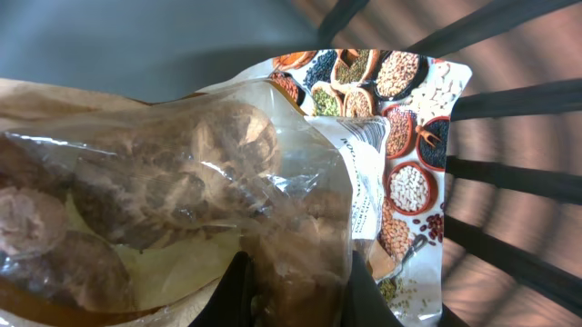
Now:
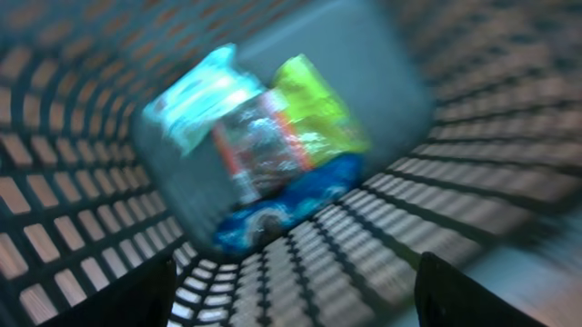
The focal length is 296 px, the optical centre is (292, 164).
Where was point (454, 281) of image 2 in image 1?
on the gripper
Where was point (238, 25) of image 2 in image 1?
out of view
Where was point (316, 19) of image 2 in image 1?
[65, 0]
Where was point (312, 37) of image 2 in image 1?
[76, 44]
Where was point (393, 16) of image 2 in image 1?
out of view
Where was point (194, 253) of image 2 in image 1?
out of view
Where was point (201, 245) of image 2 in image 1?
out of view
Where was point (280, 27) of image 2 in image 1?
out of view
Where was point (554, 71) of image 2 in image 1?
out of view
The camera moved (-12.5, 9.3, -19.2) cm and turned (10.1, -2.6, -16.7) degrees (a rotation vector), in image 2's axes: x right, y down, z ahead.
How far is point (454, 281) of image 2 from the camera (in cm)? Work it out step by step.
In image 1: it moves with the camera, so can't triangulate
Estimated depth ~ 7.3 cm
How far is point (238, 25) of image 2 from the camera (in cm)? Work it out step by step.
In image 1: out of view, so can't triangulate
Estimated depth ~ 31.8 cm
